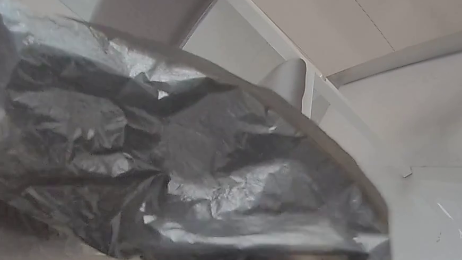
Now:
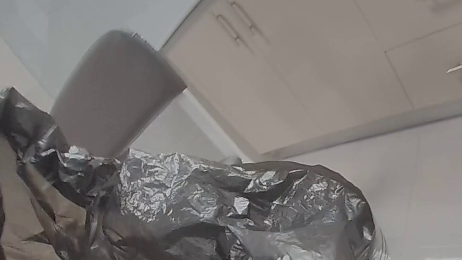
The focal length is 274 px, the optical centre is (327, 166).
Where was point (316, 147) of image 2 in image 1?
[388, 67]
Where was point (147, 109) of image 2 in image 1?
[190, 9]
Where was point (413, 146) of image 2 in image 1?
out of view
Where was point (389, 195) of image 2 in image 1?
out of view
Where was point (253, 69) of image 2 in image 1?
out of view
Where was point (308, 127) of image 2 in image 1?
[375, 44]
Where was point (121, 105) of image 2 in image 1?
[160, 8]
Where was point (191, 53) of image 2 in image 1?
out of view
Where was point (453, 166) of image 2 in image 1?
out of view
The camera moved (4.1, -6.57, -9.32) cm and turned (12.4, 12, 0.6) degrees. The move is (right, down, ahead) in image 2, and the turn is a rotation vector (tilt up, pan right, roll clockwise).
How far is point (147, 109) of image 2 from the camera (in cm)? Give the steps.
Match in image 1: (190, 9)
Lens distortion: too large to triangulate
Depth ≈ 48.9 cm
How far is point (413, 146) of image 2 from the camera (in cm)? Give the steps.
Match in image 1: out of view, so can't triangulate
Depth ≈ 92.5 cm
